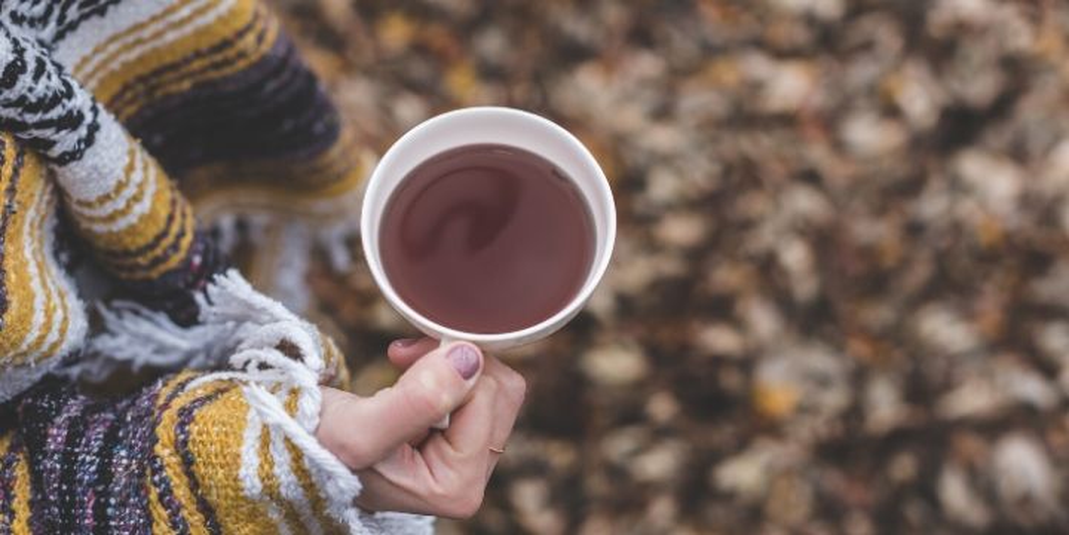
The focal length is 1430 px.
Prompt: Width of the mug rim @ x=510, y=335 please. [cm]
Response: 9.1 cm

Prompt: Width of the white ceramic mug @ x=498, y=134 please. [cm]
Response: 9.8 cm

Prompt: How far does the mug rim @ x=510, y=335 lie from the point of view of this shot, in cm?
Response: 51.2 cm

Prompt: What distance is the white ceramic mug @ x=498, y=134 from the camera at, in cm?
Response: 56.9 cm

